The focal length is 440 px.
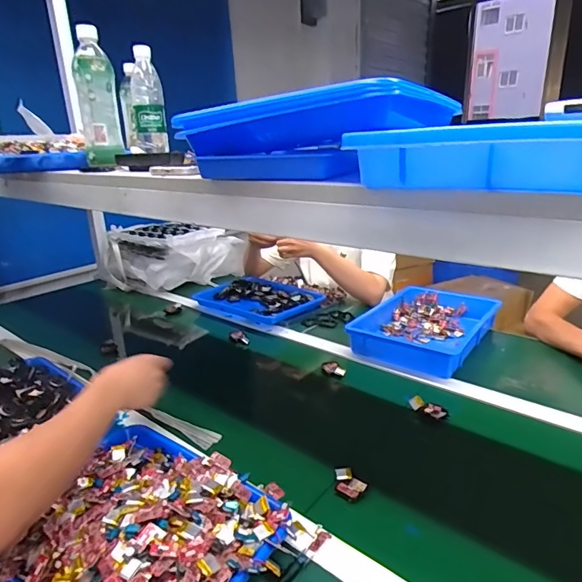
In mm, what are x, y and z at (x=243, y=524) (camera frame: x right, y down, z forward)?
(-55, 271, 513)

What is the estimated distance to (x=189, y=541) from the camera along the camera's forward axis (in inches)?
17.94

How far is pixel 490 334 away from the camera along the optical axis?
1043mm

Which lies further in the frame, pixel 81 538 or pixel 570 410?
pixel 570 410

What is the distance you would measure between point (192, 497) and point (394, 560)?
246 millimetres

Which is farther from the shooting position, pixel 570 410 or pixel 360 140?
pixel 570 410

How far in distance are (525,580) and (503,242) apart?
40.4 cm

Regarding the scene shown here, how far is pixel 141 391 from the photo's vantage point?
2.091 feet

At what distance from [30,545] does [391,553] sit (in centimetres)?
40.4

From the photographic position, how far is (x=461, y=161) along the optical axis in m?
0.309

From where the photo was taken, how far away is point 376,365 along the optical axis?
0.926 metres

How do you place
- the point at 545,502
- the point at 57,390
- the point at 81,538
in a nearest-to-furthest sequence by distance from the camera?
the point at 81,538
the point at 57,390
the point at 545,502

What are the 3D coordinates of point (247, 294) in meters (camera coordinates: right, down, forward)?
(-0.125, 0.011, 1.257)

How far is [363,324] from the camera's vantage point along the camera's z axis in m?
1.006

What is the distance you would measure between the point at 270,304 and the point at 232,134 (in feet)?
2.084

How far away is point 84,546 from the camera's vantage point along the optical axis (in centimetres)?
45.6

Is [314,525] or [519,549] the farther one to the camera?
[519,549]

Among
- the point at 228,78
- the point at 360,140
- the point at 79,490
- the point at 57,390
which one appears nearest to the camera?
the point at 360,140

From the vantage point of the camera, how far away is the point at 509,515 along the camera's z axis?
3.707 feet

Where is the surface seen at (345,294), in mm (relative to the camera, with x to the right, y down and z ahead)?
(156, 11, 1255)

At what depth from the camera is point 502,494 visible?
1.149m

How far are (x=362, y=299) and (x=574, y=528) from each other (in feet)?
2.354

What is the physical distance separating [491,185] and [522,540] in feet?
3.712
